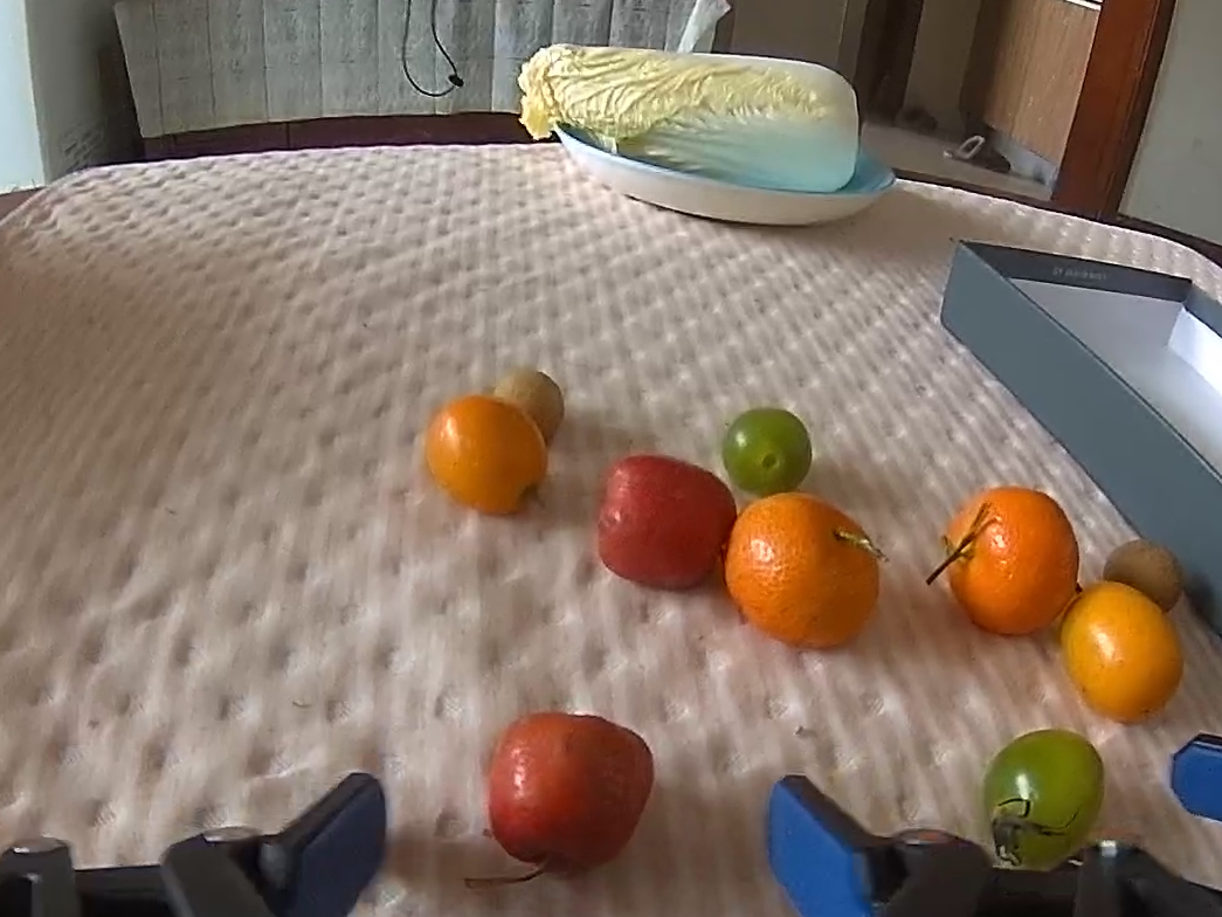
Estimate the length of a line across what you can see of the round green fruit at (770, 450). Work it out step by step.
Real size ≈ 2.7 cm
Edge pixels: (721, 460), (811, 442)
Size in the image = √((811 − 721)² + (460 − 442)²) = 92 px
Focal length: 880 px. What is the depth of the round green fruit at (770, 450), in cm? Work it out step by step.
Distance = focal length × real size ÷ size in the image = 880 × 2.7 ÷ 92 = 25.8 cm
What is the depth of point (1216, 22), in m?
1.715
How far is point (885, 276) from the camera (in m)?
0.406
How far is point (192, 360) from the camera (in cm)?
29.1
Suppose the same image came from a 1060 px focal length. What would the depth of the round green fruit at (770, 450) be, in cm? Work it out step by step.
Distance = focal length × real size ÷ size in the image = 1060 × 2.7 ÷ 92 = 31.1 cm
